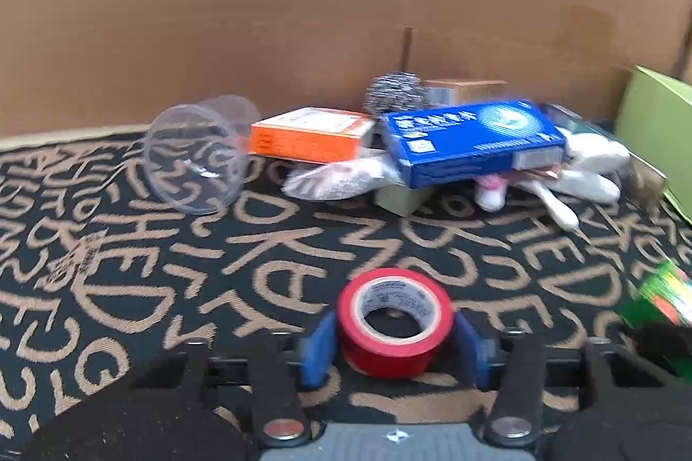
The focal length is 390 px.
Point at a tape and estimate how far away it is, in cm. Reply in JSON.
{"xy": [382, 356], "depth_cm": 13.2}
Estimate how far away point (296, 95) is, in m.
0.32
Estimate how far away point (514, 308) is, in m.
0.19
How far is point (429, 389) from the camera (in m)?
0.15
